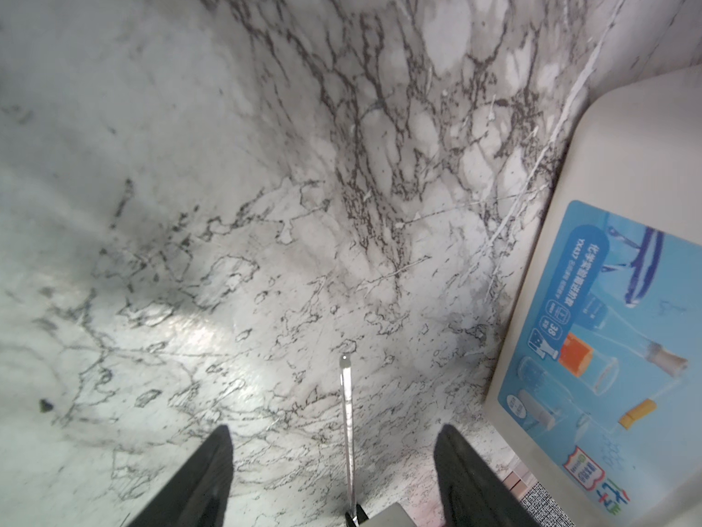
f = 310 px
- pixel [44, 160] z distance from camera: 6.8 centimeters
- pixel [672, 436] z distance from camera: 16.7 centimeters
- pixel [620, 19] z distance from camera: 15.6 centimeters
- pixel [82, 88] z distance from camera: 6.6 centimeters
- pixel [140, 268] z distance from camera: 8.9 centimeters
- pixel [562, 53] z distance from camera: 14.6 centimeters
